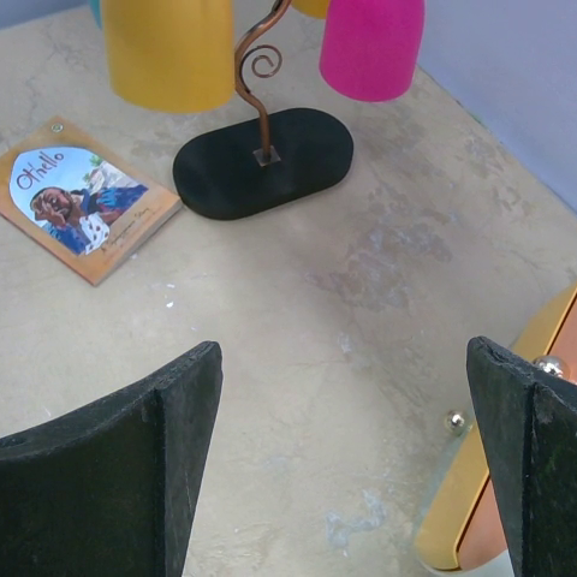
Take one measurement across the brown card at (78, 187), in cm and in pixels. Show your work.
Actual span ≈ 13.5 cm
Endpoints: (37, 242), (108, 149)
Span in pixels = √((108 − 37)² + (242 − 149)²) = 117 px
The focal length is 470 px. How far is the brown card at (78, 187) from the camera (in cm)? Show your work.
Depth = focal length × actual span / span in pixels = 470 × 13.5 / 117 = 54.2 cm
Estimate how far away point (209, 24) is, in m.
0.28
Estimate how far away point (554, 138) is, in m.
0.59
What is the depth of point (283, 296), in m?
0.50
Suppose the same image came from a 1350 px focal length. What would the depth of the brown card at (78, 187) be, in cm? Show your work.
Depth = focal length × actual span / span in pixels = 1350 × 13.5 / 117 = 155.8 cm
